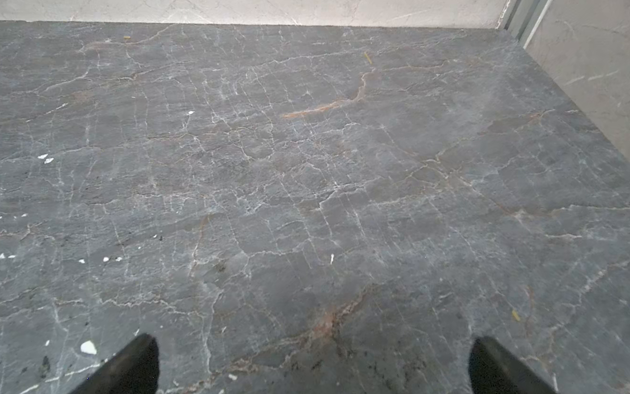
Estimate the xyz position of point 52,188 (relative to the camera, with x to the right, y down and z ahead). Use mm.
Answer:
(-185, -6, 226)

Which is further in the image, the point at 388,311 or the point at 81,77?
the point at 81,77

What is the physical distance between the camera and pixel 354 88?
312mm

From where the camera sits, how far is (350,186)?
240 millimetres

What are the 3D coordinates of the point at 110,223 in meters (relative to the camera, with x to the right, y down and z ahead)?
(-0.134, 0.015, 0.212)

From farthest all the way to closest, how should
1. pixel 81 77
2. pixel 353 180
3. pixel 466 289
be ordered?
pixel 81 77 → pixel 353 180 → pixel 466 289

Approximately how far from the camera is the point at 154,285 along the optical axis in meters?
0.190

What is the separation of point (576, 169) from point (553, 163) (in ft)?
0.055

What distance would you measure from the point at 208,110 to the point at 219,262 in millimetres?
143

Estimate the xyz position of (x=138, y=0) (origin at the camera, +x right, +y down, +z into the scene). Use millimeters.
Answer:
(-217, -228, 375)

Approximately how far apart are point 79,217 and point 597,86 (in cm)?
50.7

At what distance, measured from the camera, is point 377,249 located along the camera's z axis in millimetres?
210

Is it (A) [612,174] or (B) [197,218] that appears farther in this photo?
(A) [612,174]

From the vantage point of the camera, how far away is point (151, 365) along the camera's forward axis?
0.095m

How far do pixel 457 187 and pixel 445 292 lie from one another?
0.273 ft

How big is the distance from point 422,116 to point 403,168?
0.068 meters

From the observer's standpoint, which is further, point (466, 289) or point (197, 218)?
point (197, 218)

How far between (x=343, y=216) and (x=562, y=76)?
0.366 m

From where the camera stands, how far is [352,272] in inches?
7.89

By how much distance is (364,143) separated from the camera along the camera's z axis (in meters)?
0.267

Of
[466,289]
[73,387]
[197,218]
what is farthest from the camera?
[197,218]

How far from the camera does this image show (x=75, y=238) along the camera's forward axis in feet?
0.674

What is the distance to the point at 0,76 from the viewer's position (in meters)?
0.299
